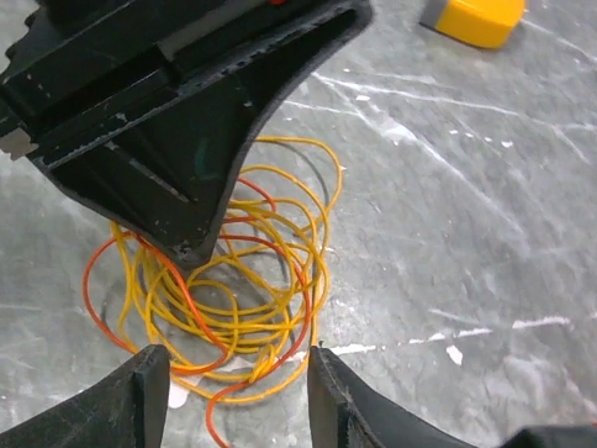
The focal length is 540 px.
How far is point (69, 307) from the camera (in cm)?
22.4
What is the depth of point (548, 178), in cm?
28.5
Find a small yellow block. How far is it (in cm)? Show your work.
Position in the image: (477, 25)
Edge pixels: (424, 24), (516, 24)
Span in pixels = 516 - 424 = 92 px
Real span ≈ 5.0 cm
Depth = focal length · real span / span in pixels = 540 · 5.0 / 92 = 29.3 cm
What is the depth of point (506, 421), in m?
0.230
